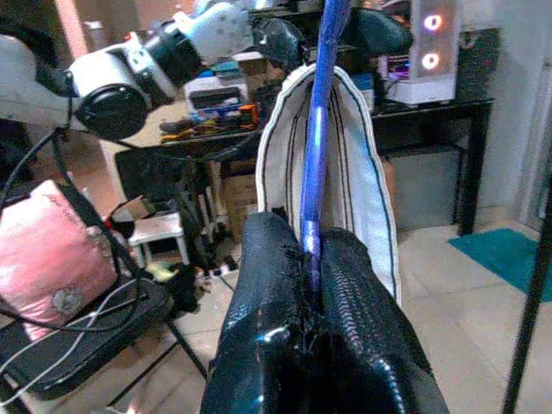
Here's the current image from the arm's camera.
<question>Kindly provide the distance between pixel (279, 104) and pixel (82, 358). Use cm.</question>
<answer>roughly 87.8cm</answer>
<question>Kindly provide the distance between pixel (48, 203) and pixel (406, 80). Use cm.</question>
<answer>roughly 123.2cm</answer>
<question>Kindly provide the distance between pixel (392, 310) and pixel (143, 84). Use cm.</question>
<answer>roughly 34.3cm</answer>
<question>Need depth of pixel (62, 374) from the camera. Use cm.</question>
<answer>It's roughly 76.1cm from the lens.</answer>
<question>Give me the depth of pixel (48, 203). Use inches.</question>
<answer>Roughly 35.1in from the viewpoint.</answer>
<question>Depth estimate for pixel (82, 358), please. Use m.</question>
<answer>Somewhere near 0.786m.</answer>
